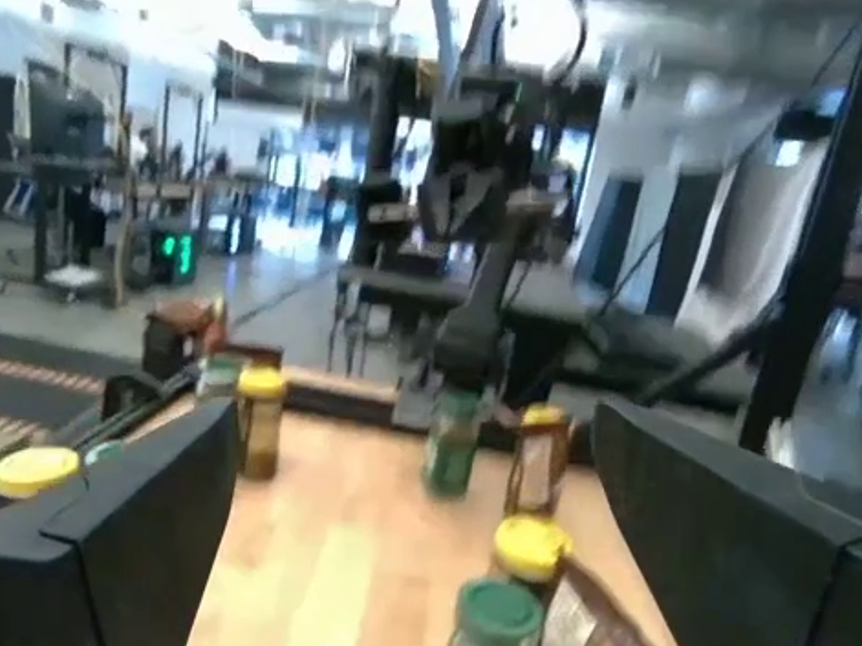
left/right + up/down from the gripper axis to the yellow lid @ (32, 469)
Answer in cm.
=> Left 21.6 cm; down 15.2 cm
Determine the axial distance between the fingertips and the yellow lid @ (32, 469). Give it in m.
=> 0.219 m
